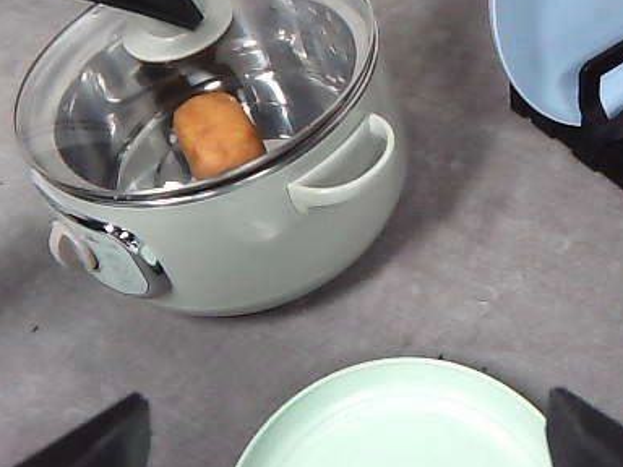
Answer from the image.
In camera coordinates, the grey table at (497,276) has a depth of 0.486 metres.
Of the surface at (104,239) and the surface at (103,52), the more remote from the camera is the surface at (103,52).
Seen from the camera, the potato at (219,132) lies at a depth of 0.492 metres.
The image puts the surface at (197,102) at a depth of 0.516 metres.
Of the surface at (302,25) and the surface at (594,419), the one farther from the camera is the surface at (302,25).
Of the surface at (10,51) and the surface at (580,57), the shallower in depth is the surface at (580,57).
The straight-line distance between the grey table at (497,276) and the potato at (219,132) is 0.209 metres.
